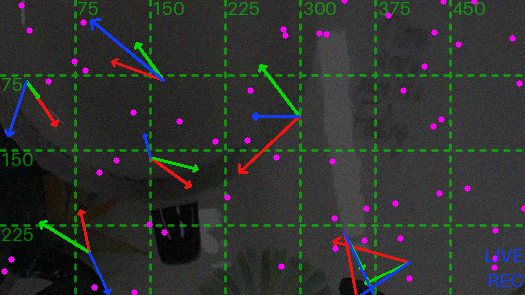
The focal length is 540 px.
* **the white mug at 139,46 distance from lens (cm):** 12.4
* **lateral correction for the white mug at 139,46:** left
